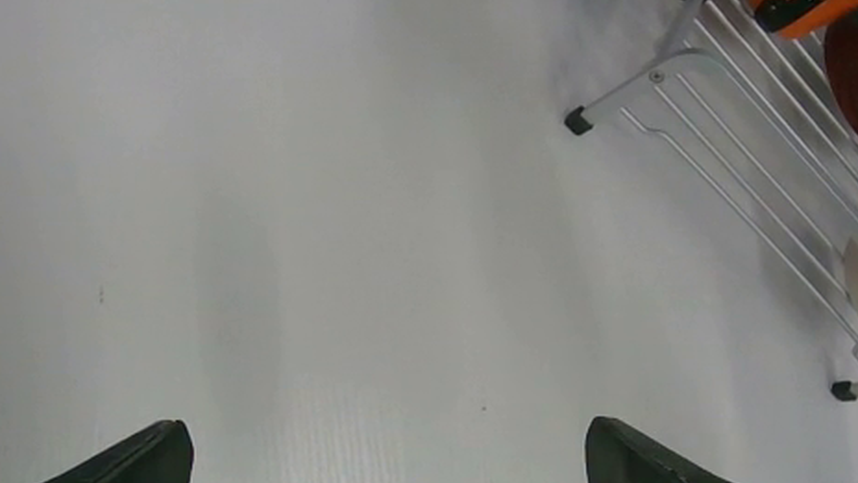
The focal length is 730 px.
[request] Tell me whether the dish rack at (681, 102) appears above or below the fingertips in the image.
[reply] above
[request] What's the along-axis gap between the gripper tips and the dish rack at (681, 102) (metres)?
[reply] 0.367 m
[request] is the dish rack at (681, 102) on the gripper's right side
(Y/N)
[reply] Y
